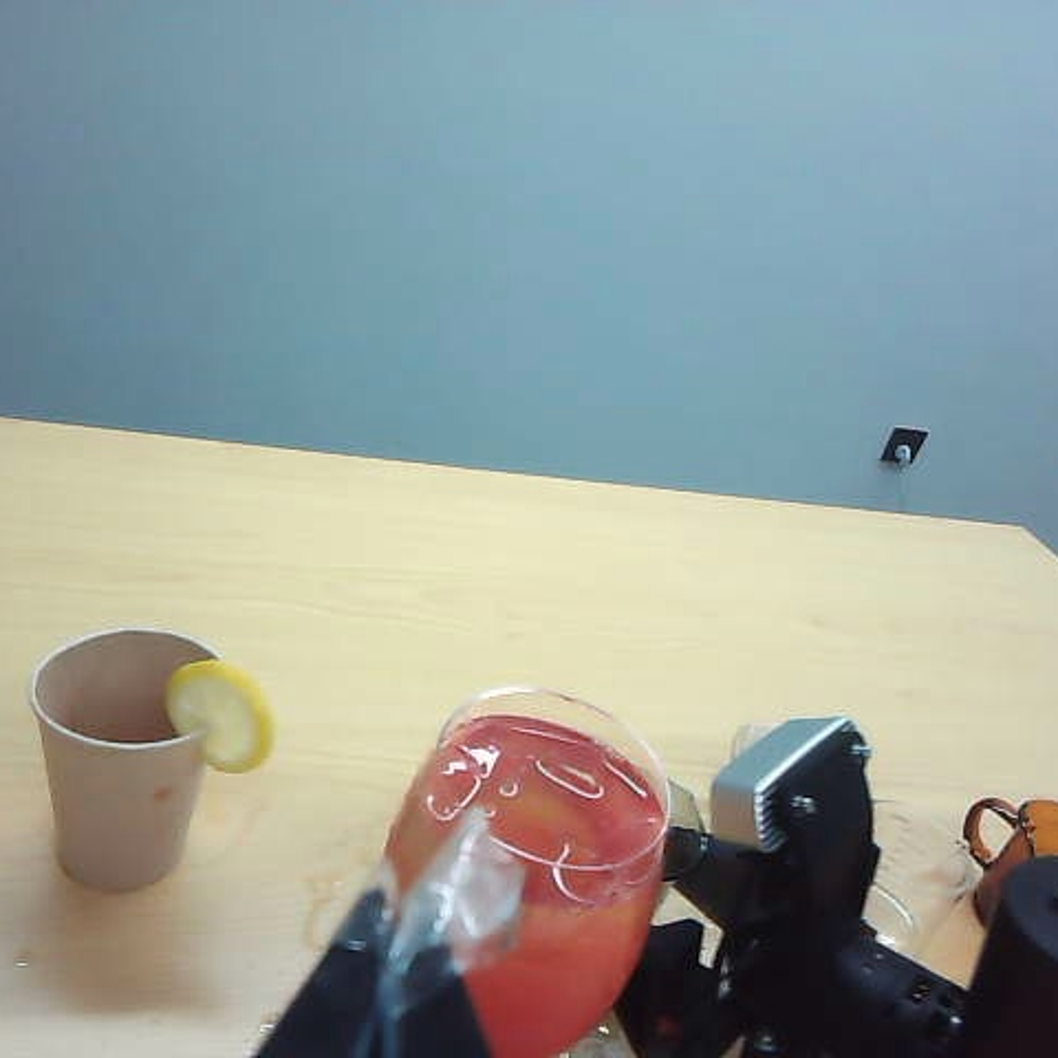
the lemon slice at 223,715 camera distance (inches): 15.4
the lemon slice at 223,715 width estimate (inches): 1.9
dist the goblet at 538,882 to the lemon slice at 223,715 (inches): 7.3
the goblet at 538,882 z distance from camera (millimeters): 246
